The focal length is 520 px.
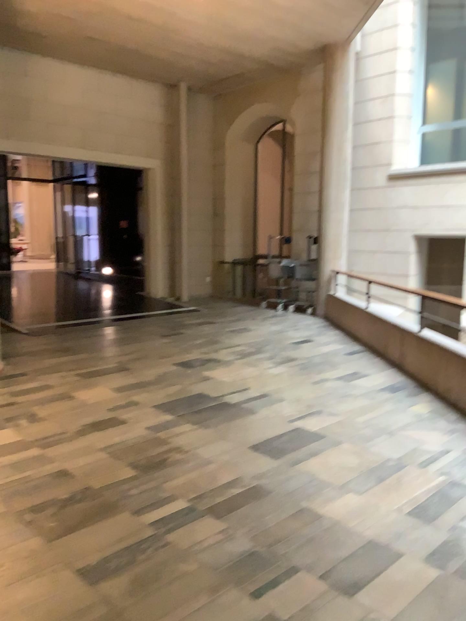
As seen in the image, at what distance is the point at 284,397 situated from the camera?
188 inches

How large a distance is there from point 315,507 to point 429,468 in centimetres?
97

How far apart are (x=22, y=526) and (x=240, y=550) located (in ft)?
3.78

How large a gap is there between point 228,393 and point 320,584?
2696mm

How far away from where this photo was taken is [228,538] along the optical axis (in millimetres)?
2607

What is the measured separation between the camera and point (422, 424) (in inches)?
165

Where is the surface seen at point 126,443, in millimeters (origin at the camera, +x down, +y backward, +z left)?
(982, -3754, 782)

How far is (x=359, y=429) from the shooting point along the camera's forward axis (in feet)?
13.4

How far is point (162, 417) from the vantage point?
4281 mm

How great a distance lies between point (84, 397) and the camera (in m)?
4.71

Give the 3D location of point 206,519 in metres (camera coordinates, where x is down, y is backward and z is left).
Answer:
(1.13, -2.79, 0.15)

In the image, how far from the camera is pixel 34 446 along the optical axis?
3.69 m

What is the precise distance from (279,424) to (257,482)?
995 mm

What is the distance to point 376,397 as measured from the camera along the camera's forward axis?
483cm

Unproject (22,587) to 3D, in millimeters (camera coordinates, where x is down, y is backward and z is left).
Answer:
(1213, -2254, 924)

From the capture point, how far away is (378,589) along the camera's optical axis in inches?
88.2

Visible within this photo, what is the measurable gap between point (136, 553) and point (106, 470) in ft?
3.06
